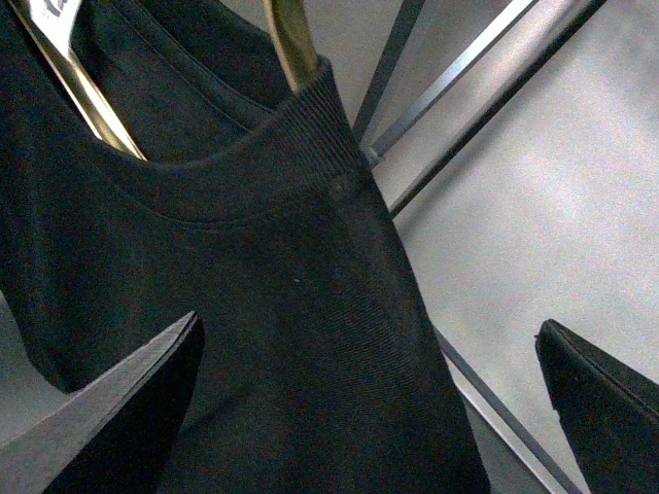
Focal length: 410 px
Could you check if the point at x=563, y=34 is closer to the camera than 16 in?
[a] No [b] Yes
[a] No
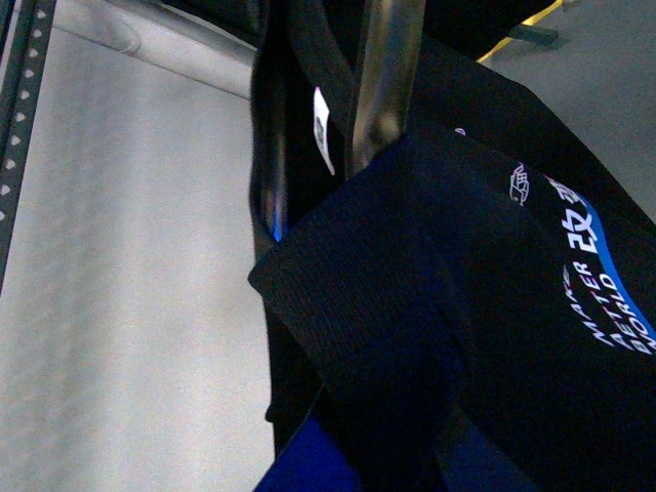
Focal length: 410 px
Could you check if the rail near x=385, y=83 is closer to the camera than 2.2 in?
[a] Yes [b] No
[b] No
